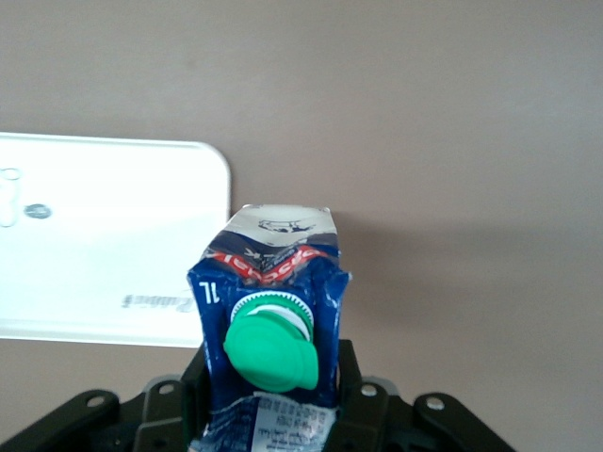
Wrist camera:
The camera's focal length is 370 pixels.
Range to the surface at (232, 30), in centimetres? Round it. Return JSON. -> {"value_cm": 35}
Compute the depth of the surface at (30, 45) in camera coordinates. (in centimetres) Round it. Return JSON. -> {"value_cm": 35}
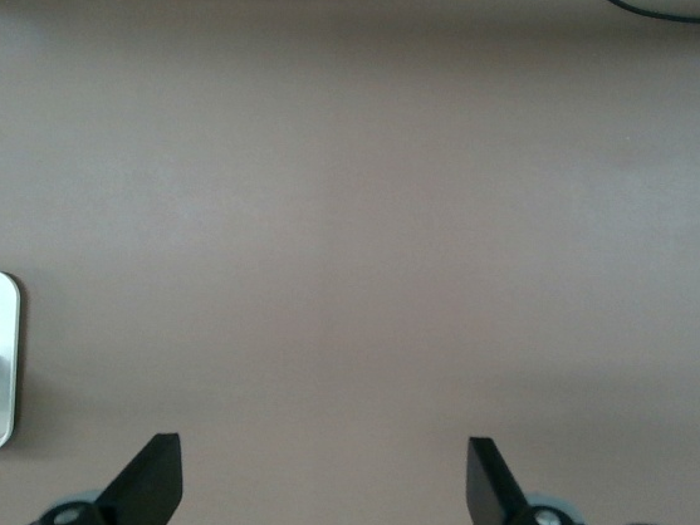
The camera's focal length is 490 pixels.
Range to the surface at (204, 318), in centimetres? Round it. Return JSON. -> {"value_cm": 58}
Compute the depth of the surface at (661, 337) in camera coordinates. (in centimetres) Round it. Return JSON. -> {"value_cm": 56}
